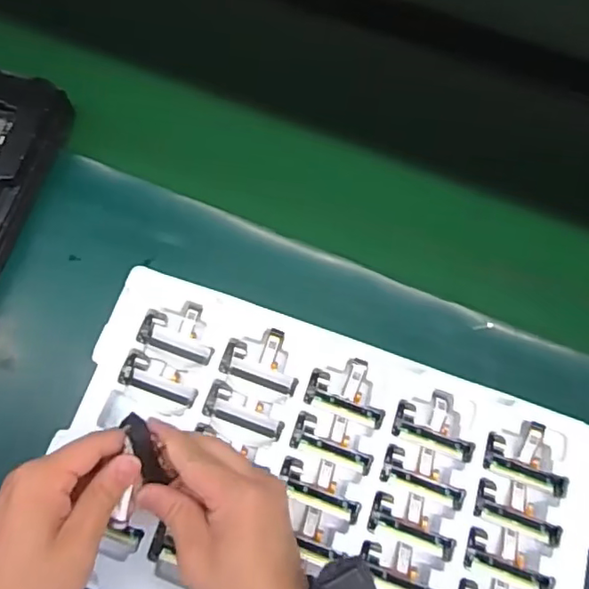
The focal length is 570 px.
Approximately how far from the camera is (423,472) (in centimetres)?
50.4

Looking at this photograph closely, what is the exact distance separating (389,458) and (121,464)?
0.733 feet

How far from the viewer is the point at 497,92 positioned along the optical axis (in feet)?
2.03

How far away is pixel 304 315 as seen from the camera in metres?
0.54

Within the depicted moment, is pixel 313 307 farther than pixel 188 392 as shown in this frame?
Yes

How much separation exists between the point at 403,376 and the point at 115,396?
0.808ft

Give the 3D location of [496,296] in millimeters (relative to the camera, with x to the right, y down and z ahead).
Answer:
(206, -2, 615)

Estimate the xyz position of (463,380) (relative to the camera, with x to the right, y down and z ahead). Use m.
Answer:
(0.143, 0.070, 0.516)

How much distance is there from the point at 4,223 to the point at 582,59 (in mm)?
699

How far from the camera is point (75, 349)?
0.51 metres

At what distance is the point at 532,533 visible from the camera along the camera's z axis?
1.615 ft

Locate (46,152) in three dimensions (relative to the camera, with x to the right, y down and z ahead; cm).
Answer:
(-24.2, -14.0, 52.8)

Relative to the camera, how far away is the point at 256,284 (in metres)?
0.54

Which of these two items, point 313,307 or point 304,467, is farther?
point 313,307

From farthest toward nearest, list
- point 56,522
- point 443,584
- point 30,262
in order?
point 30,262 → point 443,584 → point 56,522

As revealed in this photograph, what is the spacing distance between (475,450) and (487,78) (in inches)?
15.42

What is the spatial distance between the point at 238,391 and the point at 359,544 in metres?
0.15

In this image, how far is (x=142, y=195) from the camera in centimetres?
53.4

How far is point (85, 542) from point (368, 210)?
1.515 ft

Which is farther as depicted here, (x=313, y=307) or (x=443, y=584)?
(x=313, y=307)

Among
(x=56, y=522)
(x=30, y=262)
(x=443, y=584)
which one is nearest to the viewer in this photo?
(x=56, y=522)

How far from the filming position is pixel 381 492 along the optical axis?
0.48 metres

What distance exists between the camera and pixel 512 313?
605mm
